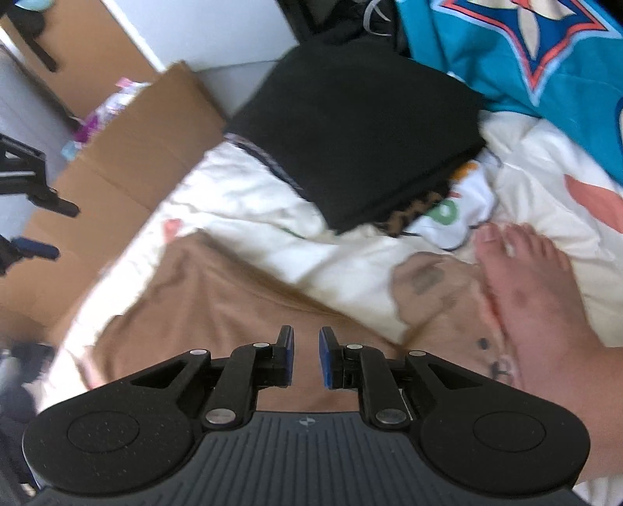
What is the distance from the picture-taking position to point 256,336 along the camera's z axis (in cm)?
26.6

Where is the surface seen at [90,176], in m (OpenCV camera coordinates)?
(-0.388, -0.163, 0.373)

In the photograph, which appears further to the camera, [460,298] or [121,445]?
[460,298]

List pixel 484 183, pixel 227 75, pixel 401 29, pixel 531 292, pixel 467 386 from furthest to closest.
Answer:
pixel 227 75
pixel 401 29
pixel 484 183
pixel 531 292
pixel 467 386

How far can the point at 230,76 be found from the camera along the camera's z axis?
0.41 metres

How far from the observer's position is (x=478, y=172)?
25.7 cm

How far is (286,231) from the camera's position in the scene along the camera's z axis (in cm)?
33.5

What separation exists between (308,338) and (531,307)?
19.5 cm

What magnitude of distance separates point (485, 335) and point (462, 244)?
0.300 ft

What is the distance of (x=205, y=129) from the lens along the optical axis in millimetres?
434

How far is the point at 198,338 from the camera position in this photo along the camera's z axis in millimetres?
290

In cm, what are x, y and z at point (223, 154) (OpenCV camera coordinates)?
(-14.8, -19.3, 44.2)

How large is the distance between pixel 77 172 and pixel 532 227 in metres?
0.66

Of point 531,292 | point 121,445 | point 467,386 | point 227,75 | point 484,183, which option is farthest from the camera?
point 227,75

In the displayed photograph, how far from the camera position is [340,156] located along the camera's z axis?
27.9cm

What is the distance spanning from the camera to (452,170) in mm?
264

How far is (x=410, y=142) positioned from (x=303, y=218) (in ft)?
0.50

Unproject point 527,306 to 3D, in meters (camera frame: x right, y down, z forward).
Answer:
(0.181, 0.031, 0.189)

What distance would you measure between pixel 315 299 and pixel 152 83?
404mm

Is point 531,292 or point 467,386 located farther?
point 531,292

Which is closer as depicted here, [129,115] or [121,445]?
[121,445]

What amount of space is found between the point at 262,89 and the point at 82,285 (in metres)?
0.58

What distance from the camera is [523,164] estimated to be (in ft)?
0.80
